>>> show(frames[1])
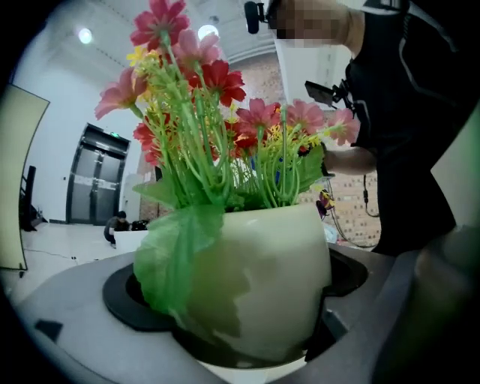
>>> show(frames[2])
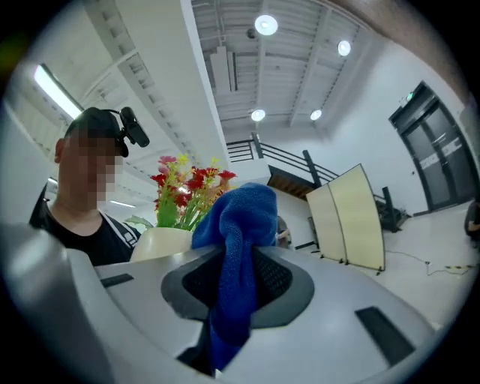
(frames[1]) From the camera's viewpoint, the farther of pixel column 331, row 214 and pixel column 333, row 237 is pixel column 331, row 214.
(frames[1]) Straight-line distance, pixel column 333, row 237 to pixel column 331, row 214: 0.3 metres.
